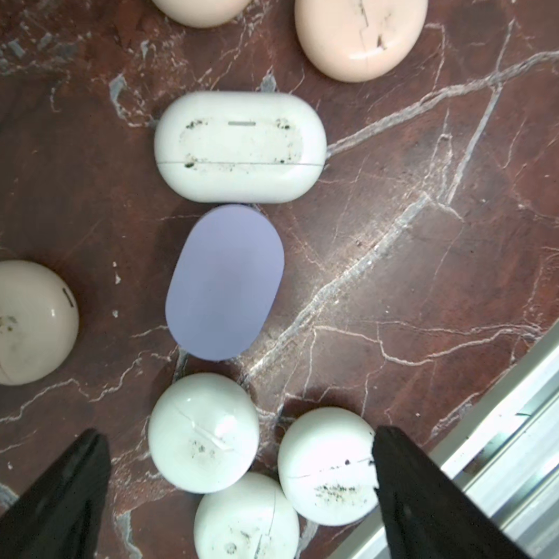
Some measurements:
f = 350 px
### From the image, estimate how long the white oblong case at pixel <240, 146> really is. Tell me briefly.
6.6 cm.

